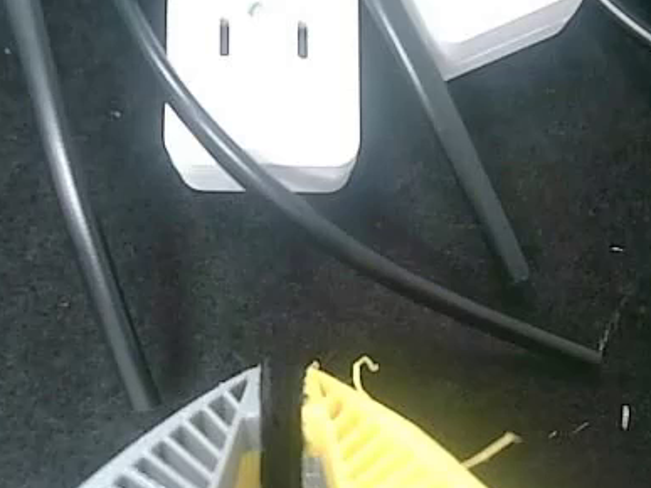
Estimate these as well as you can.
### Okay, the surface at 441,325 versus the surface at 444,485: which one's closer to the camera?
the surface at 444,485

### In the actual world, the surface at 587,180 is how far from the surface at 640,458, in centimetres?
5.2 cm

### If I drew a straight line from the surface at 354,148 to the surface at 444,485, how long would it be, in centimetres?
5.7 cm

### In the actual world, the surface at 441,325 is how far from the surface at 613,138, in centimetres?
4.9 cm

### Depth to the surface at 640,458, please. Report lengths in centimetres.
13.6 cm

